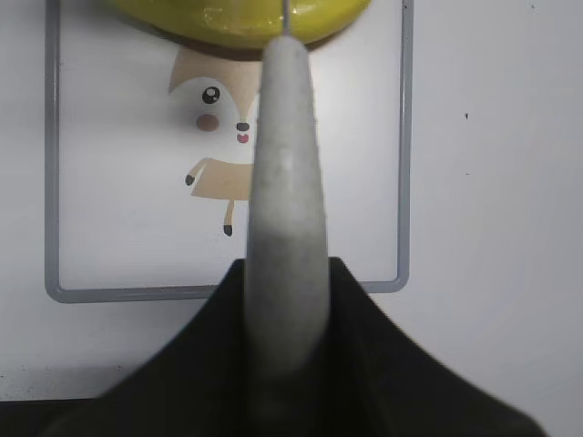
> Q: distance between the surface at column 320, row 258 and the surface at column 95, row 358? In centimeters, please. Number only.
24.4
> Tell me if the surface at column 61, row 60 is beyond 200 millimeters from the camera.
Yes
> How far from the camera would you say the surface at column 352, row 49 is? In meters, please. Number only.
0.288
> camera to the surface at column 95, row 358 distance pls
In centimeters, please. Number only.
27.8
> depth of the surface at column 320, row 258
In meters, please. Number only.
0.089
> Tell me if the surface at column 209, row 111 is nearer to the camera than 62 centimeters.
Yes
